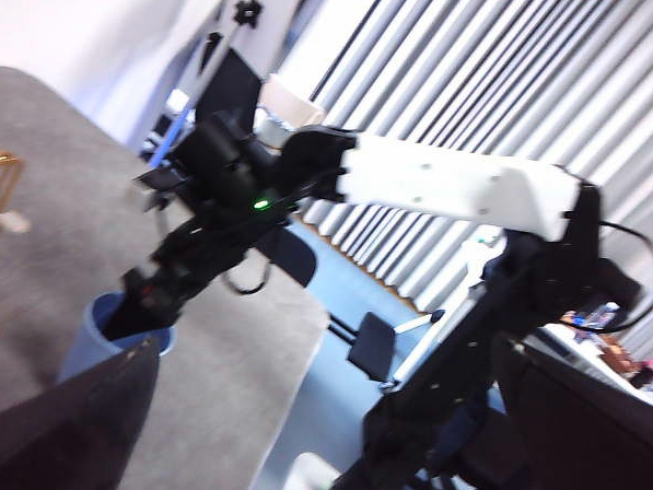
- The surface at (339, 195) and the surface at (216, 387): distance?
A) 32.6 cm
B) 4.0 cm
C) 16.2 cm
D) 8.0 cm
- A
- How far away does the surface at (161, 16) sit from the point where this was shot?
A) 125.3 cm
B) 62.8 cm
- A
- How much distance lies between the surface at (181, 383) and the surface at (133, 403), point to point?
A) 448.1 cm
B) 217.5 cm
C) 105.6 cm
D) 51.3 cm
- D
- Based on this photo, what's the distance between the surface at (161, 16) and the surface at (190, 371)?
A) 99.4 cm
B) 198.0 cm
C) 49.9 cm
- A
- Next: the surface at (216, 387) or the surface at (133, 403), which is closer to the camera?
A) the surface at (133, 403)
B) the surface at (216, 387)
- A
